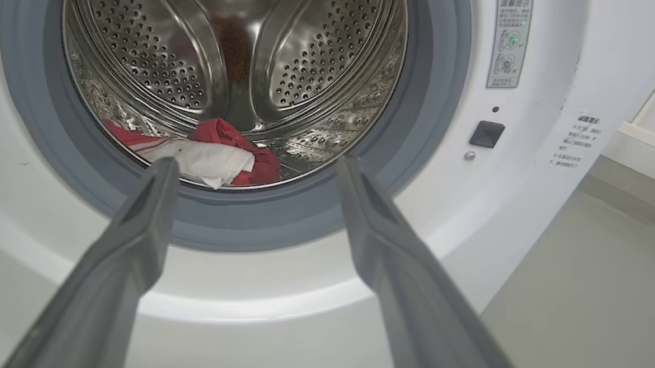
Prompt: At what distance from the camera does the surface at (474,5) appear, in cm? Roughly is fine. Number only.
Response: 29

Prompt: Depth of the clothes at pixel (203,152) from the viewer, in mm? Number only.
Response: 474

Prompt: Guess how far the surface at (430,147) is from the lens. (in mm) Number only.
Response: 352

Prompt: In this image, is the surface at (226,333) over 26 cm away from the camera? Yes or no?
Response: Yes.

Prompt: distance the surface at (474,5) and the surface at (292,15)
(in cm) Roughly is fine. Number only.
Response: 43

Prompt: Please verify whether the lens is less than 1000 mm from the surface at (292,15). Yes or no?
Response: Yes.

